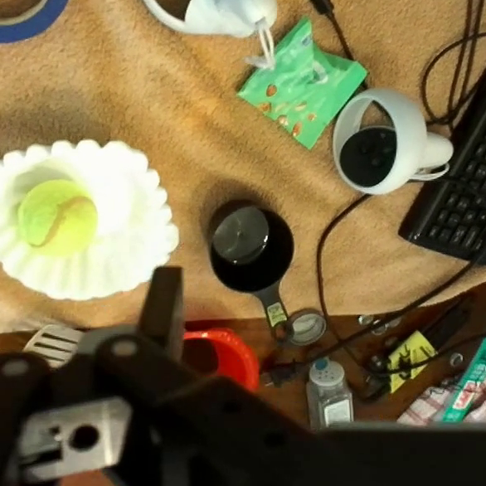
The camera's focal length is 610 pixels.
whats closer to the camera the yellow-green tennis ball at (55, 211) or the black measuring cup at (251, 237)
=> the yellow-green tennis ball
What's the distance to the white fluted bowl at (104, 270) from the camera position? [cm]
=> 53.5 centimetres
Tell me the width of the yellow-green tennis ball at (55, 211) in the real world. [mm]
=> 60 millimetres
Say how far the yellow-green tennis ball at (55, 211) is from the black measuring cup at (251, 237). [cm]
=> 20.1 centimetres
